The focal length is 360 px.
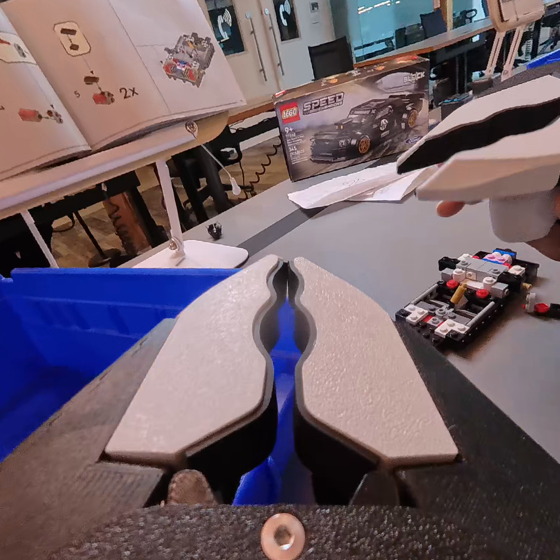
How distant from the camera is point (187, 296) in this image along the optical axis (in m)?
0.222

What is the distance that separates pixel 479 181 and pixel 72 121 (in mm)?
323

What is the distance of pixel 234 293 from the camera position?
105 mm

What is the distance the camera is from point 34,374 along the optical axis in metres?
0.341

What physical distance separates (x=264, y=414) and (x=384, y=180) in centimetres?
50.0

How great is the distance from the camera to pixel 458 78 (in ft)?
11.778

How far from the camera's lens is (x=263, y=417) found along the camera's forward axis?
0.069 meters

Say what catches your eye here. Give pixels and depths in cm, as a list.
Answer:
- brick set box (353,122): 63.8 cm
- open instruction booklet (44,75): 31.6 cm
- chassis (465,296): 27.4 cm

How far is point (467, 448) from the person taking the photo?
0.208 ft

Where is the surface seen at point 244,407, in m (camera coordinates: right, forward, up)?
(-0.007, 0.071, -0.025)

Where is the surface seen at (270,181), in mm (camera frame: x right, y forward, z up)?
(-78, 3308, 893)

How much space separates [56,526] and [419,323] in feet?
0.814

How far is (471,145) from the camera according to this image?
186 mm

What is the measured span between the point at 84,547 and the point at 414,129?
736mm

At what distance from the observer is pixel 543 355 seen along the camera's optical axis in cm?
22.1
